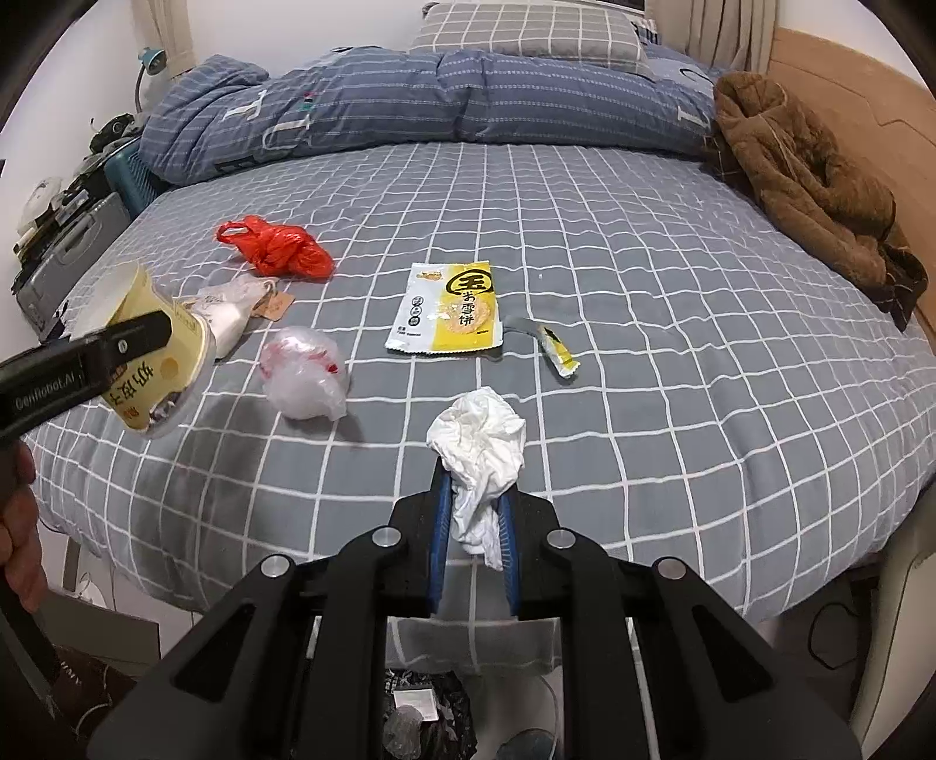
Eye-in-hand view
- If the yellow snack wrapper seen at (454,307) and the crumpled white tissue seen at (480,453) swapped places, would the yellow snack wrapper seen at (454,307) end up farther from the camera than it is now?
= no
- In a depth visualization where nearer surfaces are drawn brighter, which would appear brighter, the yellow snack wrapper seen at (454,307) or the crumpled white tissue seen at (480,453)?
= the crumpled white tissue
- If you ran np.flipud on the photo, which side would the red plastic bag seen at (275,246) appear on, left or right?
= left
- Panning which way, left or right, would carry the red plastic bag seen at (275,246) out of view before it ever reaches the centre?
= right
